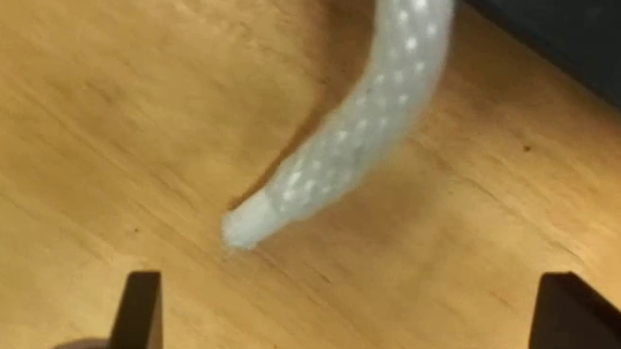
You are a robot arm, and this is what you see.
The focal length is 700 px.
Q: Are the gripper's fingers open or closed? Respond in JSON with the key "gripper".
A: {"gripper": "open"}
Q: Tell me the distance from the viewpoint to the spot at 47,29. (in cm)
A: 22
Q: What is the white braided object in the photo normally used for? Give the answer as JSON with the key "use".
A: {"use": "tying or pulling things"}
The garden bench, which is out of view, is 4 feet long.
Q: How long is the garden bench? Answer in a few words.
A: 4 feet
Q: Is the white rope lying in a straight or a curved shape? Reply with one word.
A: Curved
Q: How long would a straight line from the spot at 414,232 to the spot at 215,315 be? (in cm)
A: 7
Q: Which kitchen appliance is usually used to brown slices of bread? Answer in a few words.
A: A toaster
Q: What distance separates the spot at 69,160 from the spot at 43,50? (in cm)
A: 4
Q: How far does the spot at 47,29 sit from the light-brown wooden counter at 10,162? (in cm)
A: 5
